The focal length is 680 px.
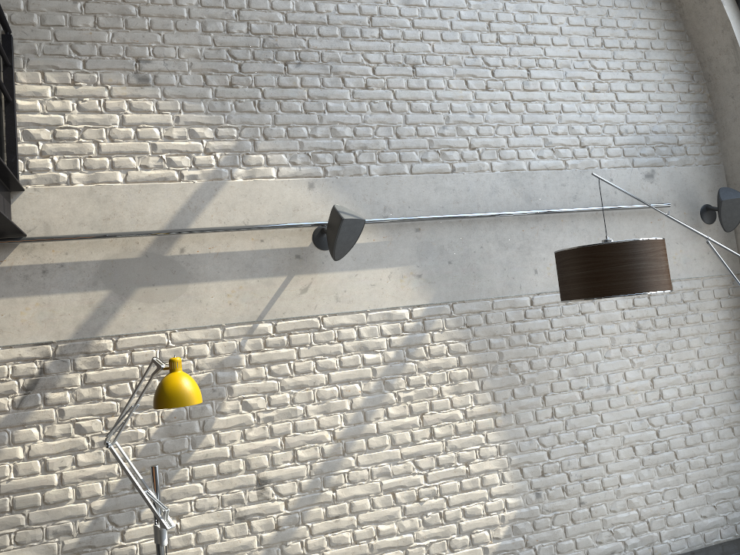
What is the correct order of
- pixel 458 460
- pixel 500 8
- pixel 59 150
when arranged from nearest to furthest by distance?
pixel 59 150 < pixel 458 460 < pixel 500 8

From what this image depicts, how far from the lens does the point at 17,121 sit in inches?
133

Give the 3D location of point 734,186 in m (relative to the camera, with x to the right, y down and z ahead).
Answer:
(2.58, -0.65, 4.79)

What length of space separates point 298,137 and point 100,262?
50.0 inches

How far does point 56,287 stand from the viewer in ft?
11.1

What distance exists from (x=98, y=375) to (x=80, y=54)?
168 cm

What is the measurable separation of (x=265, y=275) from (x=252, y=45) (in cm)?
132

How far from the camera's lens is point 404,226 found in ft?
13.2

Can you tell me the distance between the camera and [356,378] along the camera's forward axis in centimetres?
384

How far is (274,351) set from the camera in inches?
146

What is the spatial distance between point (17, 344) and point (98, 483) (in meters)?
0.79

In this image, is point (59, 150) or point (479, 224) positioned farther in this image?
point (479, 224)

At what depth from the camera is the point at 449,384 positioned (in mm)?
4027

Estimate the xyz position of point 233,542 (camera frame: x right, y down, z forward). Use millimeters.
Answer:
(-699, 1355, 3565)

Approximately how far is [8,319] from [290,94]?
1.89 metres

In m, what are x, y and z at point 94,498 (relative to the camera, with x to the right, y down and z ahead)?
(-1.35, 1.08, 3.37)

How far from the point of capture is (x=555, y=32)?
4489 mm

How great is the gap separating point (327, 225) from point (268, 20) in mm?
1265

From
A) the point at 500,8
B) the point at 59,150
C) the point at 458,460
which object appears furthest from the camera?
the point at 500,8

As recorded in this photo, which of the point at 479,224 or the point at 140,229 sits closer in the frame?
the point at 140,229

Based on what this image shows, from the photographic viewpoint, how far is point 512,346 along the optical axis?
419 cm

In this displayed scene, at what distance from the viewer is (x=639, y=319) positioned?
4.51m
